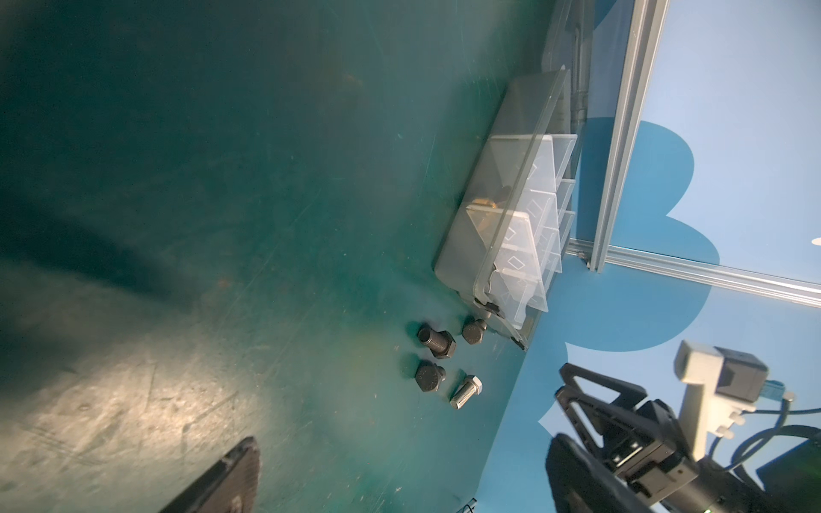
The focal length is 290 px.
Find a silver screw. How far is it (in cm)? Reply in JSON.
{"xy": [471, 387], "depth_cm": 38.4}
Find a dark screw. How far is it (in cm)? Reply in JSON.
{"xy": [429, 372], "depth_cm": 27.3}
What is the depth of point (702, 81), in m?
0.370
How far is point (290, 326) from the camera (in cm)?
14.8
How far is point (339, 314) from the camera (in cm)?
17.4
